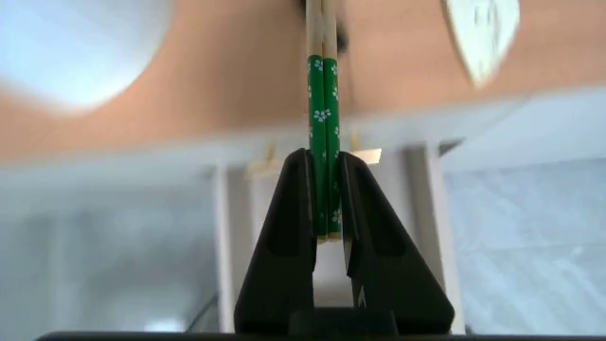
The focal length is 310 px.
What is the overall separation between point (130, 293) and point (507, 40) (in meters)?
1.22

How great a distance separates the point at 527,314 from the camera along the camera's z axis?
0.82 m

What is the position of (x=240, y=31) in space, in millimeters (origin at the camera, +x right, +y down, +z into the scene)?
(-48, -106, 240)

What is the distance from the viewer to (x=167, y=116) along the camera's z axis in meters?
0.24

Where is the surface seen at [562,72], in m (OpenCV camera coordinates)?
(0.173, -0.064, 0.206)

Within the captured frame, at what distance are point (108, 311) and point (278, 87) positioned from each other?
3.872 ft

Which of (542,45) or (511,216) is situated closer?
(542,45)

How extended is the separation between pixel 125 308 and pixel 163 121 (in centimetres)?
107.1

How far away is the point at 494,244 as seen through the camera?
0.86 m

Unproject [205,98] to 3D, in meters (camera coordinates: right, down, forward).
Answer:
(-0.073, -0.053, 0.234)

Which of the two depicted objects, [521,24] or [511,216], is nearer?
[521,24]

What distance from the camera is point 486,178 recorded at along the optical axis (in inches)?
35.22

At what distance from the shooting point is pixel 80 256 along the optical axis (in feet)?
3.57

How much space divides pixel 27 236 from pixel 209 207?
1.942 feet

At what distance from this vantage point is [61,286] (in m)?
1.09

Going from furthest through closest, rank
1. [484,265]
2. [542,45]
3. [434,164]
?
[484,265], [434,164], [542,45]

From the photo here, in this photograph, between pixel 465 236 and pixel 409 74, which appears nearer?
pixel 409 74

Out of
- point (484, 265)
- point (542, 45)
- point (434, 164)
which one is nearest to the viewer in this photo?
point (542, 45)

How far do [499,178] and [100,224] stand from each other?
4.261 feet

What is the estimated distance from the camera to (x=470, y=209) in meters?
0.89

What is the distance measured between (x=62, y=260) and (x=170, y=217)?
445 millimetres

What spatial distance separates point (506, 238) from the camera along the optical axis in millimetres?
861

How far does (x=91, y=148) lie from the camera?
9.57 inches
